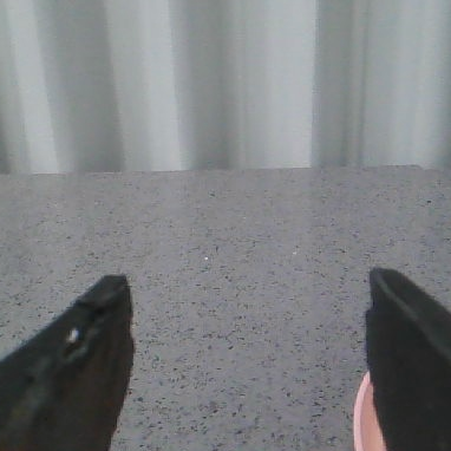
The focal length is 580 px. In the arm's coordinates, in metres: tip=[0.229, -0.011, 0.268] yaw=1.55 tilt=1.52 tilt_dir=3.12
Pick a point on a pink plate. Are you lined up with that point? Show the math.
Pink plate: pixel (368, 433)
Going straight down, the gripper lands: below the image
Offset right in the image ~ 0.067 m
Offset up in the image ~ 0.115 m
Image right, in the arm's axes = (cos(yaw), sin(yaw)) = (cos(1.55), sin(1.55)) = (0.021, 1.000)
Image up, in the arm's axes = (-sin(yaw), cos(yaw)) = (-1.000, 0.021)
Move = offset right * image right + offset up * image up = 0.067 * (0.021, 1.000) + 0.115 * (-1.000, 0.021) = (-0.114, 0.069) m
Target = tip + move = (0.229, -0.011) + (-0.114, 0.069) = (0.115, 0.058) m
Length of the move = sqrt((-0.114)**2 + 0.069**2) = 0.133 m
Lined up (within 0.02 m)? 0.133 >= 0.02, so no
